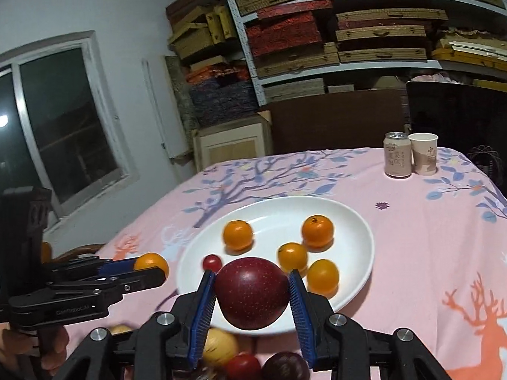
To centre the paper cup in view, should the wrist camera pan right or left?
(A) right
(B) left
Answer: A
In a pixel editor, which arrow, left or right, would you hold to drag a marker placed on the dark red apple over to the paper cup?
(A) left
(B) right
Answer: B
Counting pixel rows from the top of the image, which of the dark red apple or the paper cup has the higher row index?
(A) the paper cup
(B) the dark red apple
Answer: B
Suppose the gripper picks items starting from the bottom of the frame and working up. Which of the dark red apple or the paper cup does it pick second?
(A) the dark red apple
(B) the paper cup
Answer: B
